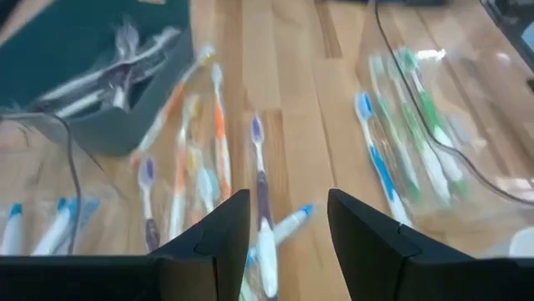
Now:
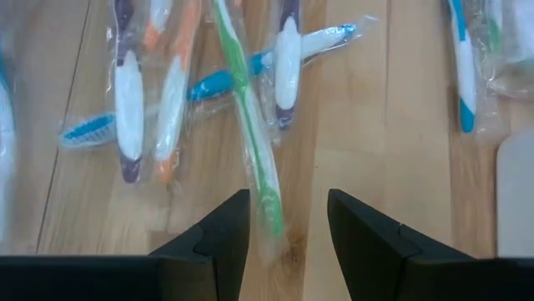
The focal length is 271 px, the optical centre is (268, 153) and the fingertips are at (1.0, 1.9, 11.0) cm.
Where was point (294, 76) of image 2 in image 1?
[272, 268]
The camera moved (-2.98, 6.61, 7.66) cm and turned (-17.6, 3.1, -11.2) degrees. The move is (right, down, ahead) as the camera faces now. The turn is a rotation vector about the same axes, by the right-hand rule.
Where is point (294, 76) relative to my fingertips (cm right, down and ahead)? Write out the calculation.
Match in image 1: (272, 268)
Lens distortion: small
With the camera's turn undone = (272, 268) rotated by (17.6, -3.1, 11.2) degrees = (245, 177)
Shift in y = 177 − 76 = 101 px
Pixels from centre = 177 − 153 = 24 px
Depth = (focal length × move down − pixels from centre × move ahead) ÷ shift = (271 × 6.61 − 24 × 7.66) ÷ 101 = (1791.31 − 183.84) ÷ 101 = 1607.47 ÷ 101 = 15.9 cm
Right of the camera = (x − centre x) × depth ÷ focal length = (294 − 268) × 15.9 ÷ 271 = 1.5 cm
Down from the camera = (y − centre y) × depth ÷ focal length = (76 − 153) × 15.9 ÷ 271 = -4.5 cm
From the fingertips = (right, down, depth) − fingertips = (1.5, -4.5, 15.9) − (1.0, 1.9, 11.0) = (0.5, -6.4, 4.9) cm
Would closing now pinch that exact spot? no
